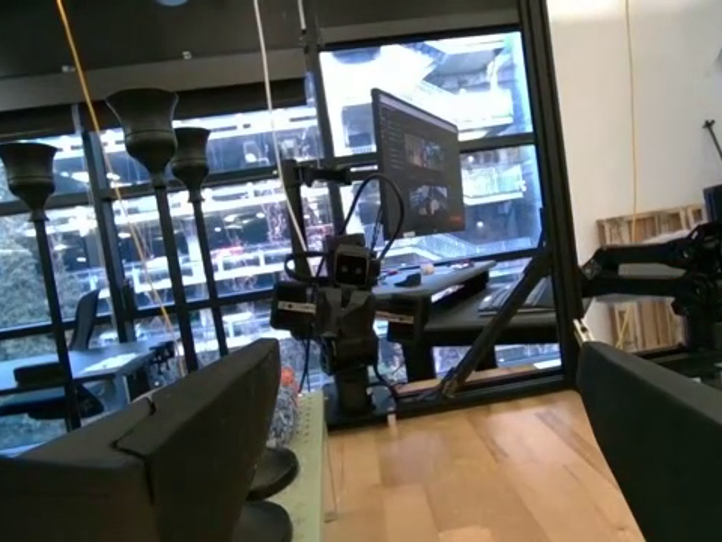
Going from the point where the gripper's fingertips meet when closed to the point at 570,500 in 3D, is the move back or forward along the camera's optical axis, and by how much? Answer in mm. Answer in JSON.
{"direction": "forward", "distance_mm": 373}

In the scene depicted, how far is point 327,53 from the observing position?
333.7 cm

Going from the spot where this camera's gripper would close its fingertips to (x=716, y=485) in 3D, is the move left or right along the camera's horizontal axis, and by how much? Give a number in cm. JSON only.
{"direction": "right", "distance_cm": 3.5}

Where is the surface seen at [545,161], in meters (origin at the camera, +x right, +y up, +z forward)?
(0.293, 0.173, 0.760)

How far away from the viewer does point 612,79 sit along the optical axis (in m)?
3.166

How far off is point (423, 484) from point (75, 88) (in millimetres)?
3485

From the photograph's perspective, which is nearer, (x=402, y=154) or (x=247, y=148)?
(x=402, y=154)

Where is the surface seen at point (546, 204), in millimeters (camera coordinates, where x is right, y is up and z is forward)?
(298, 107, 766)

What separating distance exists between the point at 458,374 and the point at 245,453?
2.376 ft

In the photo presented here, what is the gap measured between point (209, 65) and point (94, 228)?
1.371m

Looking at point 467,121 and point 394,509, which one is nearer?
point 394,509

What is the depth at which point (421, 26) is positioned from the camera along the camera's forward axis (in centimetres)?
328.2

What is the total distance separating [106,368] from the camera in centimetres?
196.1

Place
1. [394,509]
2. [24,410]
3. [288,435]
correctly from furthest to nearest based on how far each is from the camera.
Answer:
[24,410], [394,509], [288,435]

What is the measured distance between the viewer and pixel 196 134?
32.4cm

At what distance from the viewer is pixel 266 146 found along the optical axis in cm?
334.5

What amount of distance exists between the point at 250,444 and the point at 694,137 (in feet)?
12.960

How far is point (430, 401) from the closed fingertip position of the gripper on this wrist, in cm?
70.7

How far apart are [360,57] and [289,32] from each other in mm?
495

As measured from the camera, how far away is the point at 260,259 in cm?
342.8

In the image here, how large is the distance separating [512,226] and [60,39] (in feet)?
10.398

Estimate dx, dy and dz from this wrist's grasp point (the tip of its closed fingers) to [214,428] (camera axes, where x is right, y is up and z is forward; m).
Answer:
(-0.038, -0.004, -0.032)

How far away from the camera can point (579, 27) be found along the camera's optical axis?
313.5 cm

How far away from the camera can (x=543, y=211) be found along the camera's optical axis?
776 mm

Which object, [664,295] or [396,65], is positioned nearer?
[664,295]

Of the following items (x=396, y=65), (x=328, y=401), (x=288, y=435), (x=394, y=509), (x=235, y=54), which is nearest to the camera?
(x=288, y=435)

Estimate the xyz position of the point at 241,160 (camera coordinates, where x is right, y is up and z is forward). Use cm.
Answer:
(-81.1, 75.3, 336.4)
